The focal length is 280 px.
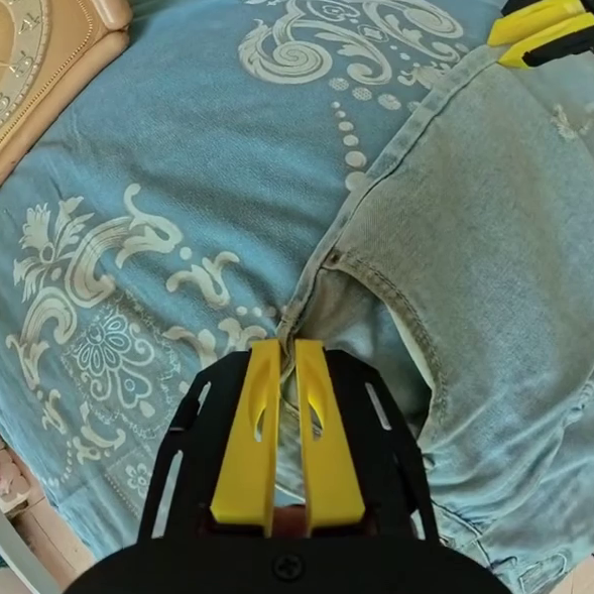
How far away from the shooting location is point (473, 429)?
12.8cm

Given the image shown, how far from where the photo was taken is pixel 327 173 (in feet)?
0.541

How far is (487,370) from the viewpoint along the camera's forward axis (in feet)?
0.438

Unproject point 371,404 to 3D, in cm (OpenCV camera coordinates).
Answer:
(2.5, 3.4, 8.6)

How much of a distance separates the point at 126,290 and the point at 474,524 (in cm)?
28.5

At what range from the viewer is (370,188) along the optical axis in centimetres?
14.6

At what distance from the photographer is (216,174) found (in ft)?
0.555

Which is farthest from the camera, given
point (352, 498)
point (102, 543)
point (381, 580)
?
point (102, 543)

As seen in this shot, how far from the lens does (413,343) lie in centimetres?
12.7

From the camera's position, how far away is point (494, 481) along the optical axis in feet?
0.392

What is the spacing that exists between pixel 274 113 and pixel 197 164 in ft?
0.199

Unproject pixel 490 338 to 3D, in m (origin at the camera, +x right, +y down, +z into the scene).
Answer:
(0.108, 0.018, 0.136)

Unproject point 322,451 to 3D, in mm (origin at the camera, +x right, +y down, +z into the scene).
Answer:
(7, 42, 69)

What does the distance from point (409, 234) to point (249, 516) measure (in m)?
0.138

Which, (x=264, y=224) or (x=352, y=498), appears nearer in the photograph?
(x=352, y=498)

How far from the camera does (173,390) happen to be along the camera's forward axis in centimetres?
16.4

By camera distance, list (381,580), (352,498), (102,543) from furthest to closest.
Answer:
(102,543)
(352,498)
(381,580)

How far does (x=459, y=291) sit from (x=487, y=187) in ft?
0.241

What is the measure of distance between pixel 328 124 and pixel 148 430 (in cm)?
23.5

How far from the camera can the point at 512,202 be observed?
5.72 inches

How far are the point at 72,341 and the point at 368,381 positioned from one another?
21.0 cm

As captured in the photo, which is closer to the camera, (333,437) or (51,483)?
(333,437)
